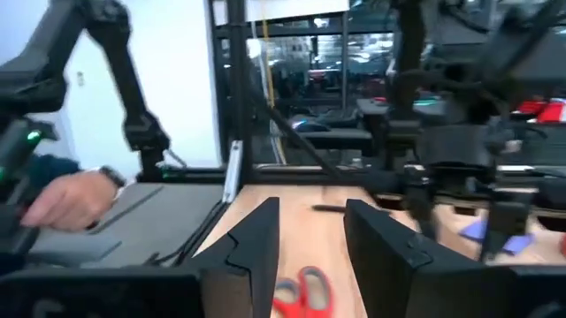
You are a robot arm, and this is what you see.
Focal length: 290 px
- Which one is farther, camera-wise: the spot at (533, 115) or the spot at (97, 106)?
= spot at (97, 106)
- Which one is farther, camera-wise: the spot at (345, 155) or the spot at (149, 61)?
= spot at (149, 61)
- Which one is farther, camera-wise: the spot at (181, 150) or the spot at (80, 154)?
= spot at (181, 150)
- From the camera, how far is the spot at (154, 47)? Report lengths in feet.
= 9.6
